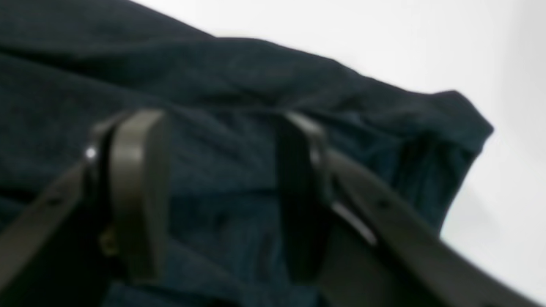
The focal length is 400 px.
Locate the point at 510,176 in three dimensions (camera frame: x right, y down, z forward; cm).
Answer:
(11.7, 1.2, 21.7)

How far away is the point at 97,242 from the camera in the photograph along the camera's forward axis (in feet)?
0.277

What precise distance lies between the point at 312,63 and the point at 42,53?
0.120 m

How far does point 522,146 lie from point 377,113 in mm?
95

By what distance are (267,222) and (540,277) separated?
0.140 metres

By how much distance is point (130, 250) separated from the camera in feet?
0.275

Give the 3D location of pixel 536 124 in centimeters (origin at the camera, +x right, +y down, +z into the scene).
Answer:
(13.4, -1.4, 22.6)

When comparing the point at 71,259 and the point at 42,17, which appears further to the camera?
the point at 42,17

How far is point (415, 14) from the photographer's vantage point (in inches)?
8.62

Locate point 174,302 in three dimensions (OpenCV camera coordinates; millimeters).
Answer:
(-42, 64, 164)

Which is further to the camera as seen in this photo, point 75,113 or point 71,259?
point 75,113

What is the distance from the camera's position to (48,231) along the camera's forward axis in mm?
68

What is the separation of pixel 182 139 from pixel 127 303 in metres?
0.074

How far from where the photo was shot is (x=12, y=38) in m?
0.165

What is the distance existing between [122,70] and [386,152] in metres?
0.125

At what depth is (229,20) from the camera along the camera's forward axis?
0.195 m

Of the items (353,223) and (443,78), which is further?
(443,78)

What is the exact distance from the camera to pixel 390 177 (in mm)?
197

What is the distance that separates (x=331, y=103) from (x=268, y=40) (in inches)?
1.64

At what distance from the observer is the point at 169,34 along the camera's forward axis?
18.1 centimetres

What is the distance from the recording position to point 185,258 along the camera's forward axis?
0.541 feet
